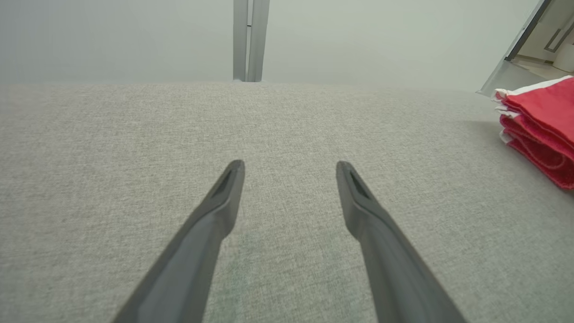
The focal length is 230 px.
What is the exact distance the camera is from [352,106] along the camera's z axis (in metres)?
0.297

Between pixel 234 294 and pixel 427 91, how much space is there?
0.468m

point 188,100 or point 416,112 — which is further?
point 416,112

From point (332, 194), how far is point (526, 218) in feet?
0.575

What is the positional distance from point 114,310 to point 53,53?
0.622 m

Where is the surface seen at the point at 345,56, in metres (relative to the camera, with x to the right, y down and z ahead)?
(0.170, -0.303, 0.652)

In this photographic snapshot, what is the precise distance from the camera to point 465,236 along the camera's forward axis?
0.165 m

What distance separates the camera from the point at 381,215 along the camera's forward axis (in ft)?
0.246

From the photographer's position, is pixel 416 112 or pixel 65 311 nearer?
pixel 65 311

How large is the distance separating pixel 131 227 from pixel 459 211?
23.1 centimetres

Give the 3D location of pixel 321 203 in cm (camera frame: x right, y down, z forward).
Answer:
(2.4, 3.0, 16.2)

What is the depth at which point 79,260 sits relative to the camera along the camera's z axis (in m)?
0.110

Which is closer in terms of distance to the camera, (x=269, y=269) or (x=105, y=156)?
(x=269, y=269)

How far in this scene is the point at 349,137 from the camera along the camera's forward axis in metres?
0.232

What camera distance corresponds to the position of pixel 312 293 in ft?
0.392

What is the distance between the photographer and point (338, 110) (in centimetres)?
27.9

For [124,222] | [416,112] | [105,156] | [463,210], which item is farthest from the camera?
[416,112]

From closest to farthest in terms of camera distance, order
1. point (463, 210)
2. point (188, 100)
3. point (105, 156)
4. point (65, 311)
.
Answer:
point (65, 311) < point (105, 156) < point (463, 210) < point (188, 100)

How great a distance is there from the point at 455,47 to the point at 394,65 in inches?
9.51

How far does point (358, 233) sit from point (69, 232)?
149mm

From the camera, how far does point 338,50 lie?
633 millimetres

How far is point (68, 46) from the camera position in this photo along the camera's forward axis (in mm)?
448

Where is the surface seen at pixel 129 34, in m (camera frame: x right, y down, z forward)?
(-0.343, -0.276, 0.471)
